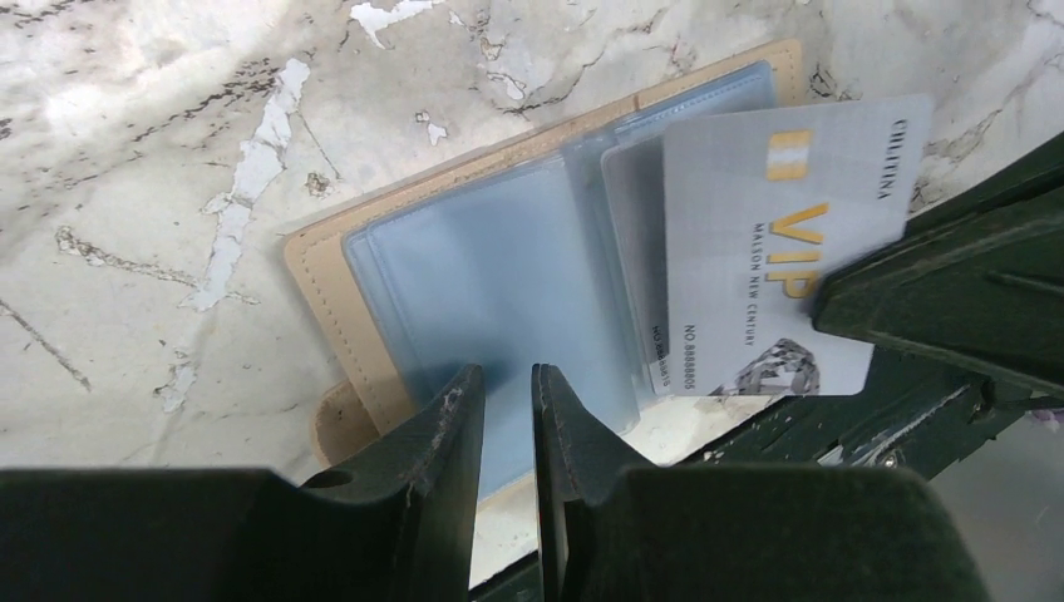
Operator: To push the silvery card located at (788,178) off the farther of the photo's left and right edges, which side of it do I poke, right or left?
A: right
B: left
Robot: A
Operator: If the robot turns its camera a little to the right, does the silvery card located at (788,178) move toward the middle of the view?
A: yes
B: no
Robot: A
